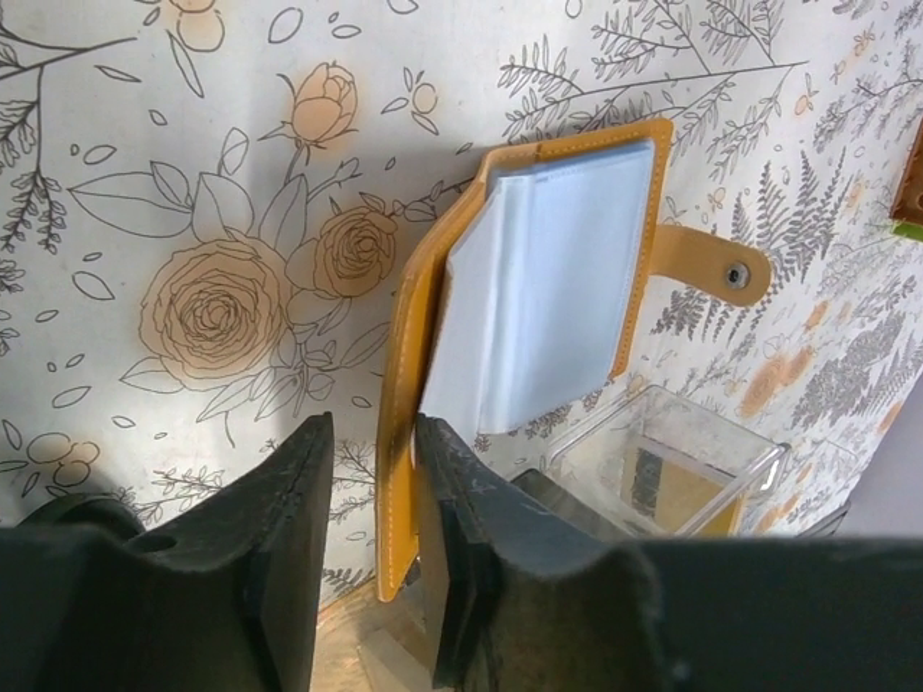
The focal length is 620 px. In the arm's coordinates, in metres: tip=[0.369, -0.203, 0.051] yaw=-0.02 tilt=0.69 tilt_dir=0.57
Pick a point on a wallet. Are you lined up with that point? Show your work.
Wallet: at (532, 263)
Where the gripper would land if lowered vertically: (376, 430)
Offset right in the image: about 0.077 m
Offset up in the image: about 0.018 m
Image right, in the arm's axes = (cos(yaw), sin(yaw)) = (cos(-0.02), sin(-0.02)) = (1.000, -0.020)
Image up, in the arm's axes = (-sin(yaw), cos(yaw)) = (0.020, 1.000)
Move = offset right * image right + offset up * image up = 0.077 * (1.000, -0.020) + 0.018 * (0.020, 1.000) = (0.077, 0.016) m
Goal = tip + move = (0.369, -0.203) + (0.077, 0.016) = (0.446, -0.187) m
Length of the move = sqrt(0.077^2 + 0.016^2) = 0.079 m
Lined up (within 0.02 m)? 0.079 >= 0.02, so no
